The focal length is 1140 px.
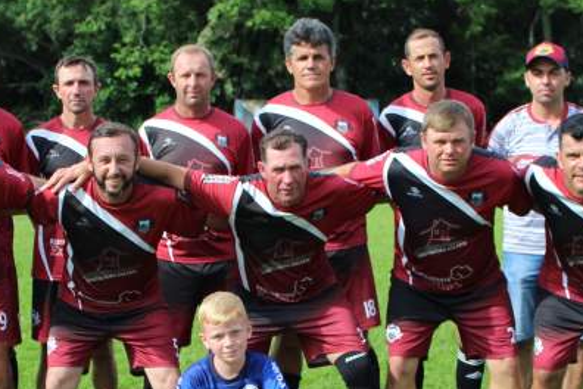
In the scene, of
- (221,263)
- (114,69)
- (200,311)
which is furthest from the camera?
(114,69)

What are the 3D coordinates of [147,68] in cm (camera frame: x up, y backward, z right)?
(435, -3974, -498)

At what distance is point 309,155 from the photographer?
584 cm

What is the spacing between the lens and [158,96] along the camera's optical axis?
39752mm

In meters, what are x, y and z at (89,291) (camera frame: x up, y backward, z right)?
(-0.46, -5.37, -0.96)

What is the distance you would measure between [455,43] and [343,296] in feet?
124

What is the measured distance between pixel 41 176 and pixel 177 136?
775mm

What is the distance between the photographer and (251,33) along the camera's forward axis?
1528 inches

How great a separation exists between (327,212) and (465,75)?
3786 cm

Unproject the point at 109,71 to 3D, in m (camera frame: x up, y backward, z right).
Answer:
(4.31, -40.13, -6.38)

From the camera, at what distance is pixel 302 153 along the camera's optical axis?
5.23m

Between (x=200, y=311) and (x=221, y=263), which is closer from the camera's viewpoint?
(x=200, y=311)

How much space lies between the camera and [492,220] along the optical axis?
5658 millimetres

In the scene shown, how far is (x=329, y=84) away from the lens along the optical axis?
6051 mm

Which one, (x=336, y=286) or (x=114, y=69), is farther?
(x=114, y=69)

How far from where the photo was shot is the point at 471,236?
5525mm

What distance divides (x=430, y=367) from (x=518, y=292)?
1882mm

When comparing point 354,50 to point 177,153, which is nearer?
point 177,153

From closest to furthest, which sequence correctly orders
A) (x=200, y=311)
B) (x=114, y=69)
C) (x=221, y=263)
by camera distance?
1. (x=200, y=311)
2. (x=221, y=263)
3. (x=114, y=69)

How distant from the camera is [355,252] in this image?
581cm

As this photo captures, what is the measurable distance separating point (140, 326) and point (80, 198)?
681 mm

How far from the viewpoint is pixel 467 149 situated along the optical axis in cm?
526

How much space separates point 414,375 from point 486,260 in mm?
656
